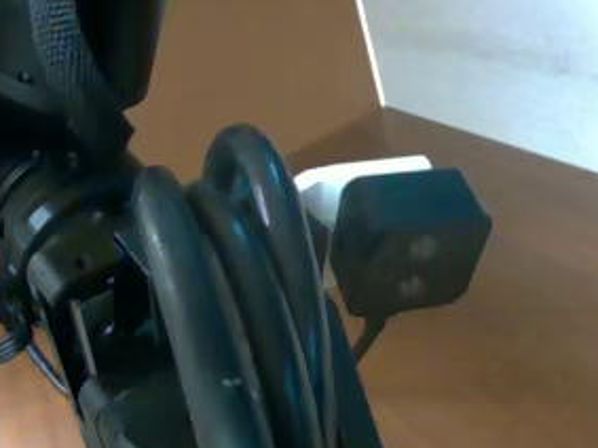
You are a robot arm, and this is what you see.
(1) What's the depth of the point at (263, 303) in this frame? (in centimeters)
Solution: 8.6 cm
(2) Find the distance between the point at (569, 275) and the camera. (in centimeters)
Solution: 66.4 cm
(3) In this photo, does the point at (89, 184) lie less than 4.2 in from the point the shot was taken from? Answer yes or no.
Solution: no
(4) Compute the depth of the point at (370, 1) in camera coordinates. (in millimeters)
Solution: 1048 mm
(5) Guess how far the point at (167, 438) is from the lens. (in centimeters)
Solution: 15.7 cm
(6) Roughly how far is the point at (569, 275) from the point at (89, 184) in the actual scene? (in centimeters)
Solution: 57.1 cm
